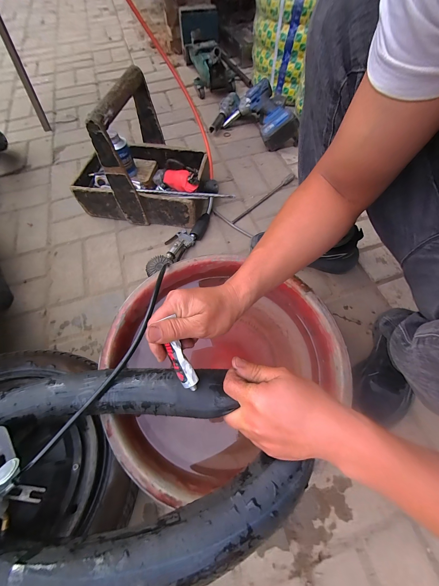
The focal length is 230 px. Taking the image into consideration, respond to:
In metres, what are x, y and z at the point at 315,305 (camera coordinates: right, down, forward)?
(0.177, 0.024, 0.420)

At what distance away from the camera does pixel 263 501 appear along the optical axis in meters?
0.225

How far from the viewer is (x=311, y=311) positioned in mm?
430

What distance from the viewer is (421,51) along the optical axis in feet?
0.550

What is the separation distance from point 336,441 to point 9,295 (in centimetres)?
75.3

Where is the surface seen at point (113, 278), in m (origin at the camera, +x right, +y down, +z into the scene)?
(-0.283, -0.040, 0.607)

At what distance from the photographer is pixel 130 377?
29.4 centimetres

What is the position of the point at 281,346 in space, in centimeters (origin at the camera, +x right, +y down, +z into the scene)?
(13.1, 11.4, 48.0)

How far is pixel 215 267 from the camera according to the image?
1.577 feet

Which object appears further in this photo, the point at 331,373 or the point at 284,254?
the point at 331,373

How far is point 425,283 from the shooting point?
0.322 m

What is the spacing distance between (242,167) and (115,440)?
0.827 metres

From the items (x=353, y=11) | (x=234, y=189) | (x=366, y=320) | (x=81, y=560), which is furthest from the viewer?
(x=234, y=189)

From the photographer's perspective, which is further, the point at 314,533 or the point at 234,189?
the point at 234,189

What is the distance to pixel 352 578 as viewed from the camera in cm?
35.1

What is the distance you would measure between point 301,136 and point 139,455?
1.857 feet

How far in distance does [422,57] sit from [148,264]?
536 millimetres

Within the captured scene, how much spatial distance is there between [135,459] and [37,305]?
0.468m

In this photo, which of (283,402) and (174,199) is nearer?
(283,402)

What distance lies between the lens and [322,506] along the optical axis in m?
0.391

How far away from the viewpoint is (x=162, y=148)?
26.97 inches

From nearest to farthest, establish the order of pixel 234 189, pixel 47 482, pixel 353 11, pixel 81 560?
pixel 81 560, pixel 353 11, pixel 47 482, pixel 234 189

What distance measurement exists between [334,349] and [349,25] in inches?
16.23
